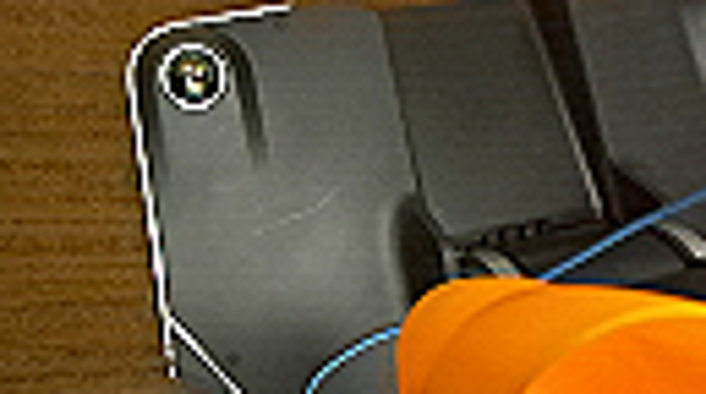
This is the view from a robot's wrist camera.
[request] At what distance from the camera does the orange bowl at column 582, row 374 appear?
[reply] 153 mm
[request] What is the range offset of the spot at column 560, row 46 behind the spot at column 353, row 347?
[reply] 99 mm
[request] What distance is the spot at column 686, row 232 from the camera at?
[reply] 406 mm
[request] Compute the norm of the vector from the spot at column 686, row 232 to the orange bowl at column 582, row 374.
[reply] 320 mm
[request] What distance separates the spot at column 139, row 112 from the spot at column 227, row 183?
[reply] 93 mm
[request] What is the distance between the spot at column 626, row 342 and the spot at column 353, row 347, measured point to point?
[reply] 280 mm
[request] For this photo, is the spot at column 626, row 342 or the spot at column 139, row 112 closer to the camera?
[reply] the spot at column 626, row 342
